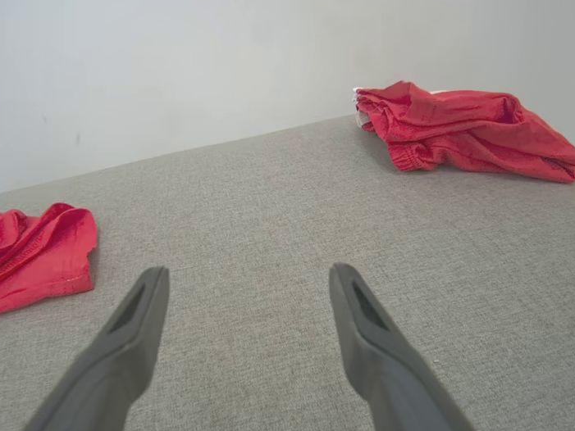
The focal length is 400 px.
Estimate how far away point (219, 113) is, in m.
0.60
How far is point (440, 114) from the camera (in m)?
0.29
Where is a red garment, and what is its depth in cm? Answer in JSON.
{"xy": [472, 128], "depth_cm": 29.1}
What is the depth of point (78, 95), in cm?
55.3
